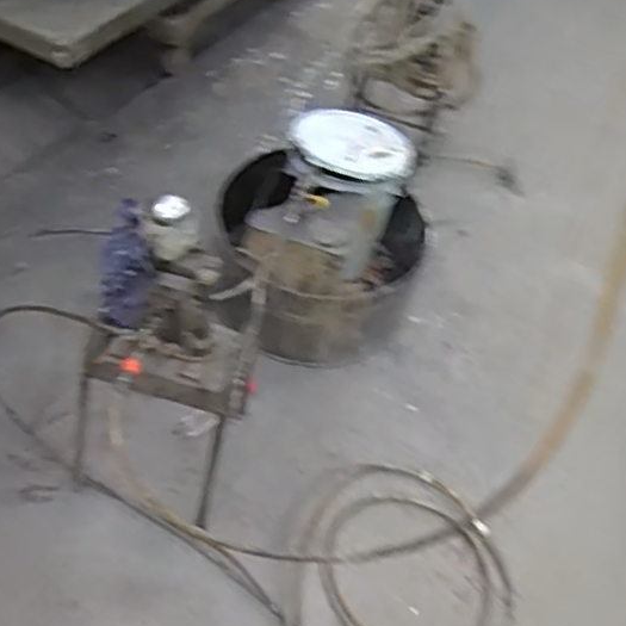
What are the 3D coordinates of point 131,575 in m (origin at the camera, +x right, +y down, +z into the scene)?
(-0.358, 0.517, 1.454)

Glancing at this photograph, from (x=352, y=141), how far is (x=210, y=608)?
114.7cm

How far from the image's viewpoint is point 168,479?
1626mm

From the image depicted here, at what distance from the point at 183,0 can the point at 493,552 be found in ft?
6.03

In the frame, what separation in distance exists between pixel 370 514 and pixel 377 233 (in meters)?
0.71

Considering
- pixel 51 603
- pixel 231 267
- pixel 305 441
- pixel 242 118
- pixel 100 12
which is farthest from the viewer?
pixel 242 118

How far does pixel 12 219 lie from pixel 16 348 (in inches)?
23.47

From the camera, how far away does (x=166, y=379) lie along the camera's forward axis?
4.472ft

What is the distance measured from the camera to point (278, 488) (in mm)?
1702

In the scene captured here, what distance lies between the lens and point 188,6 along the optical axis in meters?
2.39

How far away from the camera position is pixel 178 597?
1.44m

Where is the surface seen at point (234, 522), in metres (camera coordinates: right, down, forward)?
(-0.174, 0.458, 1.635)

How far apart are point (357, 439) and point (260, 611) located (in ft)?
1.52

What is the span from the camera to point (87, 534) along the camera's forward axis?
1.49m

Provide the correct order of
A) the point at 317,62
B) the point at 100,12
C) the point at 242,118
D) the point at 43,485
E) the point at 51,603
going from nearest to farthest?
the point at 51,603, the point at 43,485, the point at 100,12, the point at 242,118, the point at 317,62

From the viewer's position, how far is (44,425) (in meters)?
1.59

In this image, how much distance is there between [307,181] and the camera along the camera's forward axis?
5.745 ft

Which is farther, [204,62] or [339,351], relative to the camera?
[204,62]

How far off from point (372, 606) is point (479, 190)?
4.699 feet

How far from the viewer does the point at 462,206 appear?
2454 millimetres

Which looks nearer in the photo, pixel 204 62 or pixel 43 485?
pixel 43 485

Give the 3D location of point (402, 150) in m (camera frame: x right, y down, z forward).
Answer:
(0.225, -0.416, 1.933)

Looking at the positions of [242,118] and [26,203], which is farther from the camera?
[242,118]
